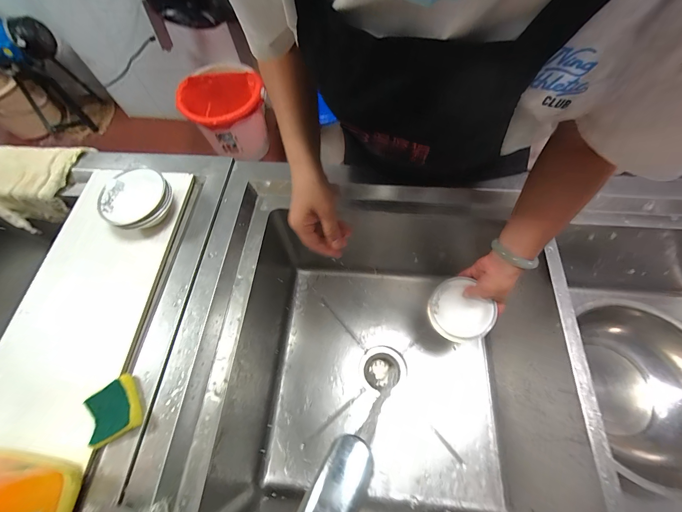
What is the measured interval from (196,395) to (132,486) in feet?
0.383

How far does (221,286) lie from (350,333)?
1.199 feet

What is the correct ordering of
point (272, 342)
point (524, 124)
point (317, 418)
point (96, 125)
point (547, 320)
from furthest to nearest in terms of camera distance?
point (96, 125) → point (272, 342) → point (317, 418) → point (547, 320) → point (524, 124)

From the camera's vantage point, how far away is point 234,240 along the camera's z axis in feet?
1.739

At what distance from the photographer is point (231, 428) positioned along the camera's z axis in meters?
0.470

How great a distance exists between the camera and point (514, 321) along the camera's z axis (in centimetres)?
60.1

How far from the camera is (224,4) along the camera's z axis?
41.87 inches

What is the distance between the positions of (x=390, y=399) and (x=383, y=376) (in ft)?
0.261

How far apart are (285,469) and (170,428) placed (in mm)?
317

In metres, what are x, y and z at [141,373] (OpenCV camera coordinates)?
(-0.284, 0.167, 0.420)

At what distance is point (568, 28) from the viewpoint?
0.180 m

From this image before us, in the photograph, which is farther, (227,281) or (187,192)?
(187,192)

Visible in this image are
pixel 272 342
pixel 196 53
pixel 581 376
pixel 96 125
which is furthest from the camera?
pixel 96 125

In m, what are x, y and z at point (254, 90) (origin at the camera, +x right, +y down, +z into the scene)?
(-0.407, -0.780, 1.392)

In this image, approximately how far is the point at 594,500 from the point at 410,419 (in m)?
0.327

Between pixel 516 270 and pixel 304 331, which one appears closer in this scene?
pixel 516 270

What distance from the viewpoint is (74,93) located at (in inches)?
66.39

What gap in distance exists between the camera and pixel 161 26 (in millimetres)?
1320

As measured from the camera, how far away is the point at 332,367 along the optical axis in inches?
27.91

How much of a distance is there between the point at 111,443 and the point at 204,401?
0.115 metres

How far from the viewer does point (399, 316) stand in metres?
0.749

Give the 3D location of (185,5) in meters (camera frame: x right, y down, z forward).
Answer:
(-0.532, -0.855, 1.007)

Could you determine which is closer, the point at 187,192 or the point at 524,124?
the point at 524,124
